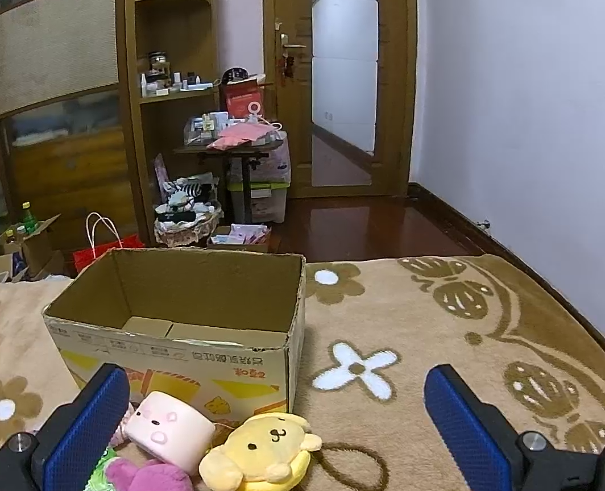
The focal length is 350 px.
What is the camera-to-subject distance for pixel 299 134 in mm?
1947

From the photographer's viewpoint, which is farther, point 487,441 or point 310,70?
point 310,70

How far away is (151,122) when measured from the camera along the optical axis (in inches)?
51.73

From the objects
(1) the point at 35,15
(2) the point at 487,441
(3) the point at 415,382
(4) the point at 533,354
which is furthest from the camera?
(1) the point at 35,15

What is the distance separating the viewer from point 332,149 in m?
2.088

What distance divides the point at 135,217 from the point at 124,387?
145.4 centimetres

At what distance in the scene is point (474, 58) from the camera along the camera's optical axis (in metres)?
1.413

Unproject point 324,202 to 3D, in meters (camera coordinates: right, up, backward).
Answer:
(0.136, 0.268, -2.154)

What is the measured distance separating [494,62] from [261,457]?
5.676 feet

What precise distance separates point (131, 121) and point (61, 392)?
1.169m

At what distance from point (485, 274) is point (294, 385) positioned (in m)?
0.402

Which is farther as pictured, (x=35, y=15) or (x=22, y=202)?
(x=22, y=202)

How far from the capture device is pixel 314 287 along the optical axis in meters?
0.498

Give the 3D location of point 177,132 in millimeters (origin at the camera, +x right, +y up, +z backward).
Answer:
(-555, 518, -1461)

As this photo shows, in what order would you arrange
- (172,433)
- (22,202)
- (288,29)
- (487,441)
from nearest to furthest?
1. (487,441)
2. (172,433)
3. (22,202)
4. (288,29)

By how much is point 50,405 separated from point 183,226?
3.465 ft

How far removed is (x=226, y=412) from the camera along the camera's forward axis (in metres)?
0.289

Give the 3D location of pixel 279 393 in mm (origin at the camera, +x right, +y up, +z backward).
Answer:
(-18, -120, -267)

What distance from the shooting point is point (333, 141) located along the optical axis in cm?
206.3

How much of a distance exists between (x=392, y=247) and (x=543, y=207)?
750 mm

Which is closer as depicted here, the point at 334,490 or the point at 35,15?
the point at 334,490

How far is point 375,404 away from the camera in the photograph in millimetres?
312

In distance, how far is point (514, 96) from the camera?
1217 mm
